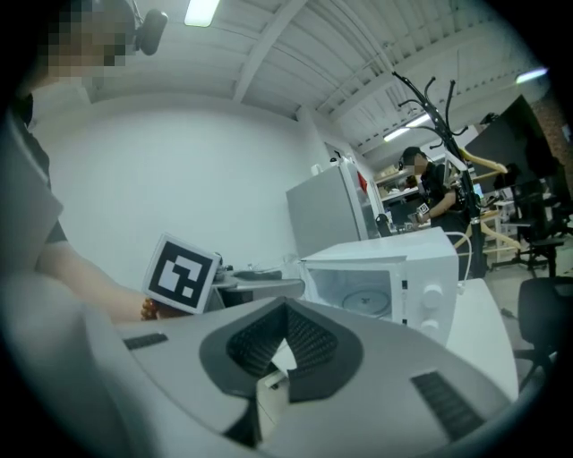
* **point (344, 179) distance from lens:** 0.755 m
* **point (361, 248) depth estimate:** 0.408 m
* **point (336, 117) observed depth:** 1.735 m
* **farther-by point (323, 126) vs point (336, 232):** 0.743 m
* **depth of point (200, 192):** 0.829 m
